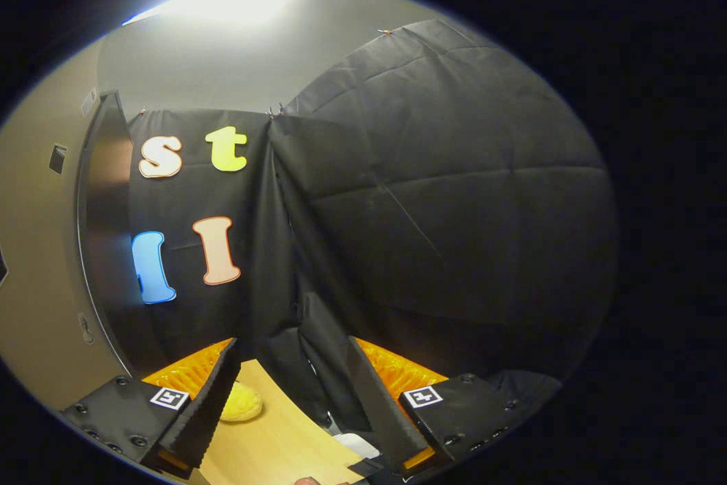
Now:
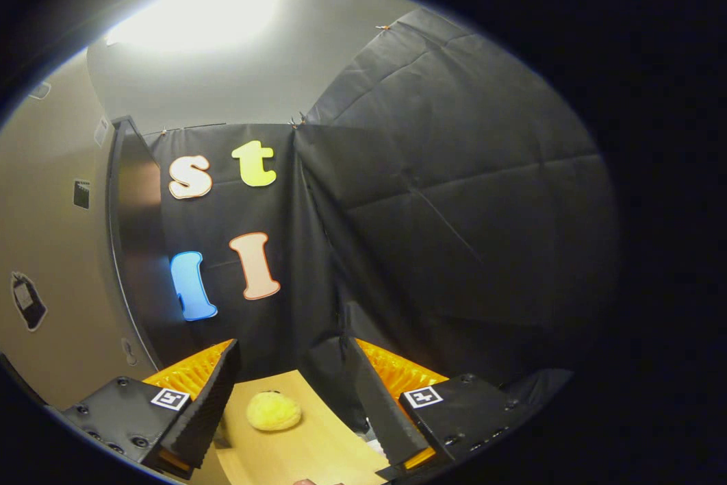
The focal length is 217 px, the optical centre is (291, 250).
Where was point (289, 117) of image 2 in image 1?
[268, 107]
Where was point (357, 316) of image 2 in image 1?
[316, 308]
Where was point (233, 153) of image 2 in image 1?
[207, 137]
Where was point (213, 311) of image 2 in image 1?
[171, 294]
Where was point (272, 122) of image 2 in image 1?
[251, 110]
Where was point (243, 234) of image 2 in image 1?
[207, 218]
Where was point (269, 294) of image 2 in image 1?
[229, 280]
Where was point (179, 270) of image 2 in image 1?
[140, 250]
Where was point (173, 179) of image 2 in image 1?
[144, 158]
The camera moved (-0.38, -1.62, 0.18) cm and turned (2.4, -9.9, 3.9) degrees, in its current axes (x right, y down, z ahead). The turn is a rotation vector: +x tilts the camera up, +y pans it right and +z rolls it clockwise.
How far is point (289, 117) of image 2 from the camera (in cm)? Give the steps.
Same point in image 1: (268, 107)
Lens distortion: too large to triangulate
Depth by eye ~ 101.5 cm
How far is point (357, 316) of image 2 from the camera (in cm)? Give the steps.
Same point in image 1: (316, 308)
Lens distortion: too large to triangulate
Depth by eye ~ 82.2 cm
